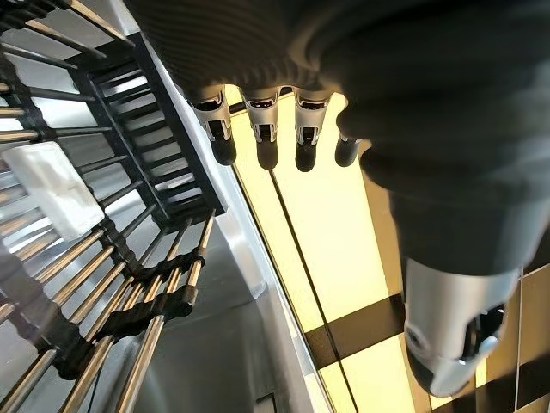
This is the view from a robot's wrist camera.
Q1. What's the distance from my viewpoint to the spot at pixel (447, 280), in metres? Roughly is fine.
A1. 0.07

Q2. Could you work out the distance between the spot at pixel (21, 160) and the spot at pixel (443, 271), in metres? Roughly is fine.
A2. 0.22

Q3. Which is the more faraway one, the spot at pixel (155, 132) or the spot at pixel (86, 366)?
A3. spot at pixel (155, 132)

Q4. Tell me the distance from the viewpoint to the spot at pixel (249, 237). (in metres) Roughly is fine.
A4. 0.47

